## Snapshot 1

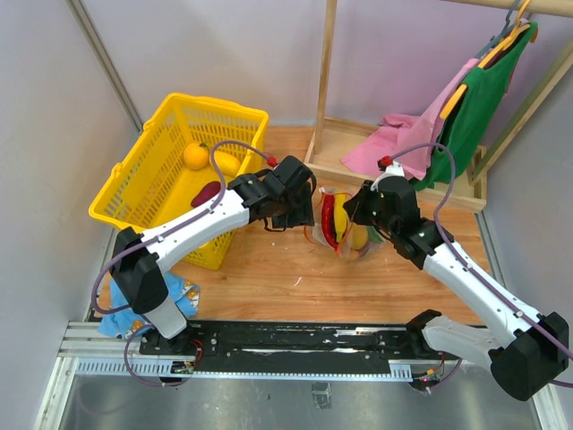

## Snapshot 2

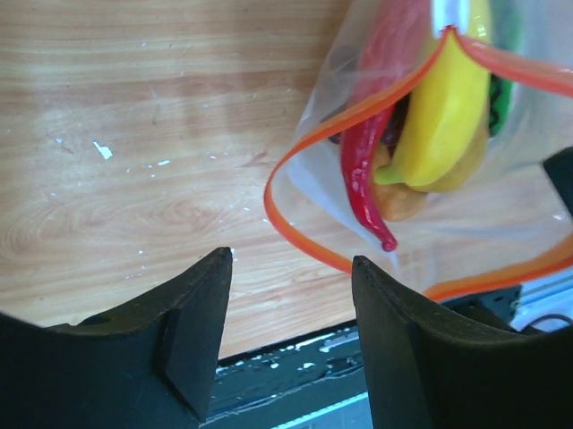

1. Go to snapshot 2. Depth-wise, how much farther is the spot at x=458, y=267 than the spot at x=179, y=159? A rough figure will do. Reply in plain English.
Along the viewing axis, the spot at x=458, y=267 lies beyond the spot at x=179, y=159 by 17 centimetres.
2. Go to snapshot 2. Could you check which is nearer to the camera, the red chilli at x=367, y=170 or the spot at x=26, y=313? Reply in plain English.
Between the red chilli at x=367, y=170 and the spot at x=26, y=313, the one that comes first in depth is the red chilli at x=367, y=170.
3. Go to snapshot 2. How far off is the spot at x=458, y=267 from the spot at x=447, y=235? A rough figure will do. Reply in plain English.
A straight line from the spot at x=447, y=235 to the spot at x=458, y=267 would be 6 centimetres long.
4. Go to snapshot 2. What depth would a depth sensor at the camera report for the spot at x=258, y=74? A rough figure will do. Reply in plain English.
The spot at x=258, y=74 lies at roughly 27 centimetres from the camera.
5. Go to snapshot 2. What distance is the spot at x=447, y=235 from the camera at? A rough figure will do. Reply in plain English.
By my estimate, the spot at x=447, y=235 is 41 centimetres from the camera.
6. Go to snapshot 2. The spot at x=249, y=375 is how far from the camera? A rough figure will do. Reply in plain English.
The spot at x=249, y=375 has a depth from the camera of 38 centimetres.
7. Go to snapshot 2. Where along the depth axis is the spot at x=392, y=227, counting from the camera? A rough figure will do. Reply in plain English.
From where the picture was taken, the spot at x=392, y=227 is about 38 centimetres away.
